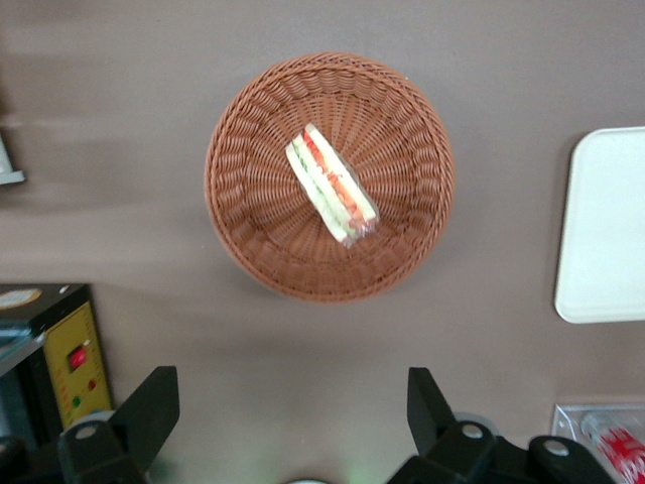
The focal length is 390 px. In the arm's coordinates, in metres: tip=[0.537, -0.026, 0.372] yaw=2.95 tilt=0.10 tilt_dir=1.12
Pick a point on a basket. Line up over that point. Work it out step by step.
Basket: pixel (237, 182)
Going straight down, the gripper lands at: (320, 216)
Offset right in the picture ≈ -0.105 m
Offset up in the picture ≈ 0.046 m
Picture right, in the arm's axes = (cos(yaw), sin(yaw)) = (cos(2.95), sin(2.95)) = (-0.982, 0.190)
Picture up, in the arm's axes = (-sin(yaw), cos(yaw)) = (-0.190, -0.982)
Move = offset right * picture right + offset up * picture up = -0.105 * (-0.982, 0.190) + 0.046 * (-0.190, -0.982) = (0.094, -0.065) m
New position = tip + move = (0.537, -0.026) + (0.094, -0.065) = (0.631, -0.091) m
Length of the move = sqrt(0.094^2 + (-0.065)^2) = 0.114 m
Lined up before moving (within 0.02 m)? 0.114 >= 0.02, so no
